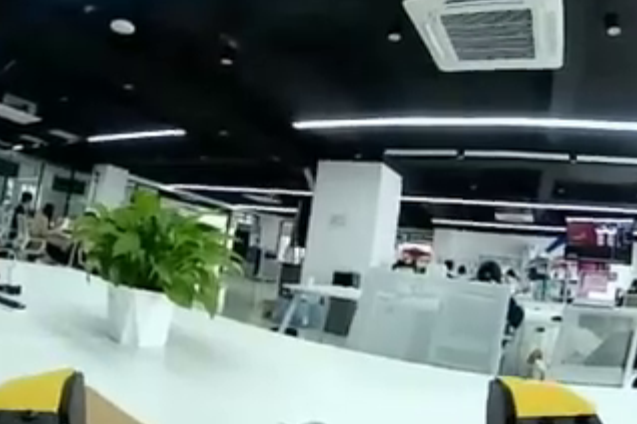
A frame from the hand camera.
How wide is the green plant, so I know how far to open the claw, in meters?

Roughly 0.178 metres.

